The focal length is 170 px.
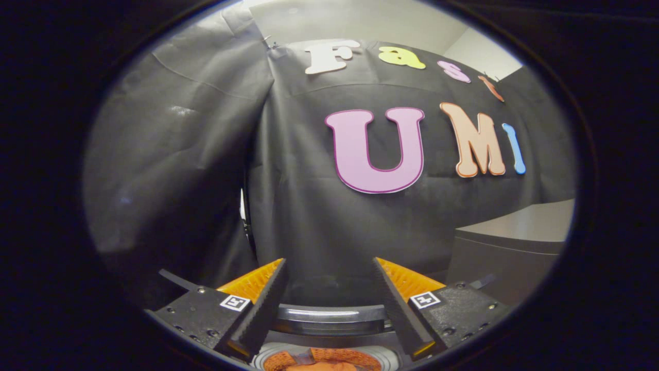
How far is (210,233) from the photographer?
1.022 feet

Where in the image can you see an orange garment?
(322,360)

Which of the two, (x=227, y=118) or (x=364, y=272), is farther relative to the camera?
(x=364, y=272)

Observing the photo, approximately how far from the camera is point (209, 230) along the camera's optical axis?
0.306 m

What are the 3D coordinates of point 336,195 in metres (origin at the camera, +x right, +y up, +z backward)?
(0.008, -0.009, -0.504)

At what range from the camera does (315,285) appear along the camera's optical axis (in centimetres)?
50.4

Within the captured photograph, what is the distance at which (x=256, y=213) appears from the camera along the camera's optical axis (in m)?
0.407

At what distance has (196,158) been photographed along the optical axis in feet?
0.784

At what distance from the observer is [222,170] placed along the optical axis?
0.324 metres

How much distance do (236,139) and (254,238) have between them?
0.301 m

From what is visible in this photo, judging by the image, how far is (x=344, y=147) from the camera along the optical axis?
1.622 feet

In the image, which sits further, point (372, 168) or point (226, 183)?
point (372, 168)

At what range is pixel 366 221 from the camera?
49.1cm

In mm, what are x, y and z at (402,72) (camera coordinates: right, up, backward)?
(276, 547, -462)

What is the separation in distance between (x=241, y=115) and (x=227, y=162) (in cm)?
15.5

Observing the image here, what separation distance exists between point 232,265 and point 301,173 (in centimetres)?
37.1

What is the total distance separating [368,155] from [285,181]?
0.264 meters

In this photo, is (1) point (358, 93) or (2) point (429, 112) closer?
(2) point (429, 112)
